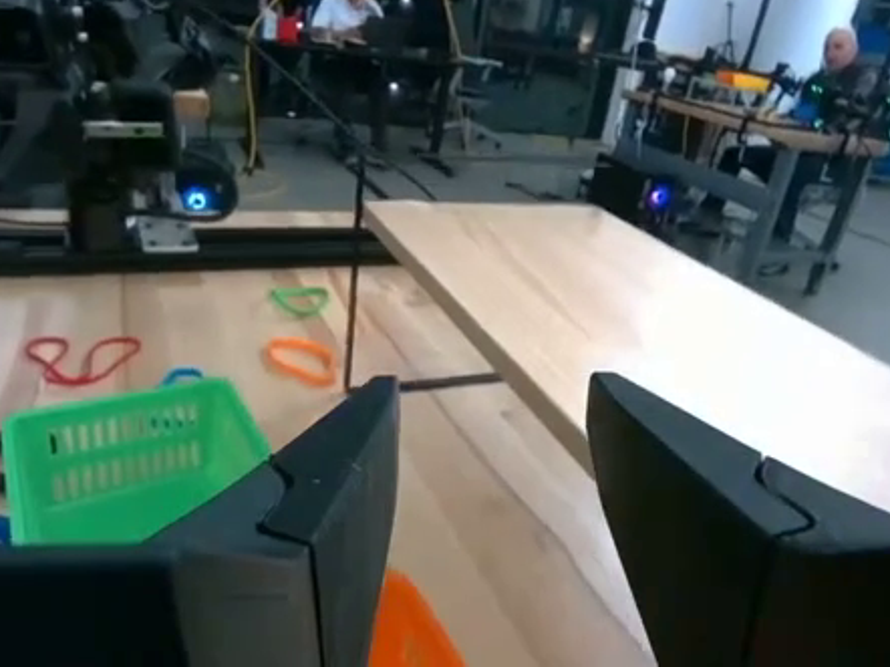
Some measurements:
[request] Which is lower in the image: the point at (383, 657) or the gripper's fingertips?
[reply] the point at (383, 657)
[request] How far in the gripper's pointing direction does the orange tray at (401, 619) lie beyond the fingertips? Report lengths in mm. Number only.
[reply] 103
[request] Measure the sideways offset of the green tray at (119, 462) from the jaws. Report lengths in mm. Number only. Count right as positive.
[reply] -189
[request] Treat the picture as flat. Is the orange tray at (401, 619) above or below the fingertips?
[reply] below
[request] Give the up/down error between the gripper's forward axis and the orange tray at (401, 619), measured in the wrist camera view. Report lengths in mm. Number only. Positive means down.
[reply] 154
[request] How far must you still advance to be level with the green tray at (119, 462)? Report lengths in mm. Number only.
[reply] 206
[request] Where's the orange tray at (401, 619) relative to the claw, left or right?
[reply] left
